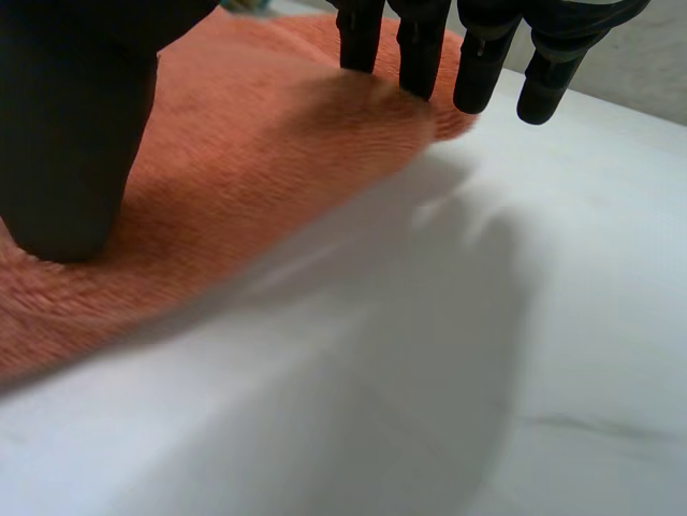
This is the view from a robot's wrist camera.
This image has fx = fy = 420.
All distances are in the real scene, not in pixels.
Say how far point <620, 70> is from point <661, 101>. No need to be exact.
~6cm

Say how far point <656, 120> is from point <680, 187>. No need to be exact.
~24cm

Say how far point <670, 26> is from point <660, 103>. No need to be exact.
~8cm

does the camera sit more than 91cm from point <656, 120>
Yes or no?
No

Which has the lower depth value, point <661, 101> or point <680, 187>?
Going with point <680, 187>.

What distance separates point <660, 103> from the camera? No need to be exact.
Roughly 47cm from the viewpoint.

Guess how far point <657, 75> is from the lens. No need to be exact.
That's 47cm.

